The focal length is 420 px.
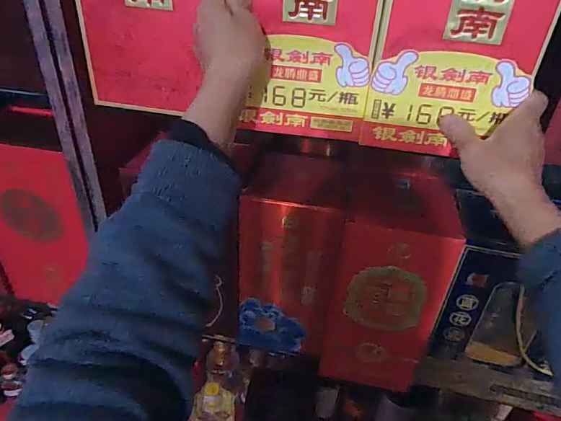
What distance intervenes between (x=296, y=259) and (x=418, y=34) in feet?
1.00

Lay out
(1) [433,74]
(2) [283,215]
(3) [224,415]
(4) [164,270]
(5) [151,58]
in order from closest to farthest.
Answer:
(4) [164,270]
(1) [433,74]
(5) [151,58]
(2) [283,215]
(3) [224,415]

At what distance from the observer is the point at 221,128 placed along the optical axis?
1.058 ft

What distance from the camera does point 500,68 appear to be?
0.36m

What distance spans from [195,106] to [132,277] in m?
0.14

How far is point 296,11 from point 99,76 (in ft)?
0.74

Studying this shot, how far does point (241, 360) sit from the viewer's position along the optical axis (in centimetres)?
87.3

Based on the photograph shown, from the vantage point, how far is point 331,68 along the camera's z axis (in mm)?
392

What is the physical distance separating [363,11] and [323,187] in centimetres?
21.8

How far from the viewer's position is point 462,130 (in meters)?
0.39

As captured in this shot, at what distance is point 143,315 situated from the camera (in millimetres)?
280

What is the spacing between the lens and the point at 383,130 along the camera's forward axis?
410mm

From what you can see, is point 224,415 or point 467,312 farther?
point 224,415

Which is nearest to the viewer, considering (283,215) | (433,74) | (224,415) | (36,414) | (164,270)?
(36,414)

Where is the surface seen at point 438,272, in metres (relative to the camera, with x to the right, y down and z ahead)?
(0.181, 0.070, 0.477)

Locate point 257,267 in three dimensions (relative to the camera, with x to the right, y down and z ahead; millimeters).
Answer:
(-33, 80, 579)

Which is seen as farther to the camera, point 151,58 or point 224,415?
point 224,415

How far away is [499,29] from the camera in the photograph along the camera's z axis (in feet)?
1.14

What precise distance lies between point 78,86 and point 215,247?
0.28m

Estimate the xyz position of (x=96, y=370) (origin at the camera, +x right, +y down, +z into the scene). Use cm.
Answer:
(-11.0, 9.6, 25.1)

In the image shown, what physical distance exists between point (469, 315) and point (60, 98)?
55.2cm

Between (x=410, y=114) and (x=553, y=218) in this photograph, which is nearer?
(x=553, y=218)

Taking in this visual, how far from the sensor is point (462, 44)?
357mm
